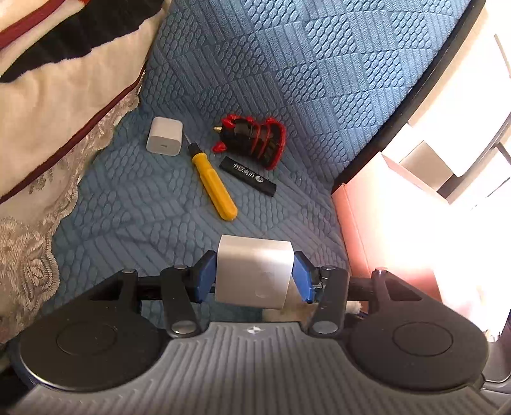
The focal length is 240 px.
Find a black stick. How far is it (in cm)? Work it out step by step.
Location: (247, 171)
Endpoints: (221, 161), (275, 192)
Apparent span = √((275 - 221)² + (192 - 161)²) = 62 px
Physical span ≈ 8.9 cm
Distance from the camera = focal length × physical span / apparent span = 240 × 8.9 / 62 = 34.5 cm
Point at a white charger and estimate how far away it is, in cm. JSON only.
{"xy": [254, 271], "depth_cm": 13.4}
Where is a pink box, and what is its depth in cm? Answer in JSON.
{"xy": [351, 223], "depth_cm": 37.0}
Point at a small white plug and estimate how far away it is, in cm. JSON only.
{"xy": [164, 136], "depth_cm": 27.9}
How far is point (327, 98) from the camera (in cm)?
33.1
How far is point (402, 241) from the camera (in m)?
0.273
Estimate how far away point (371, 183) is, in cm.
35.3
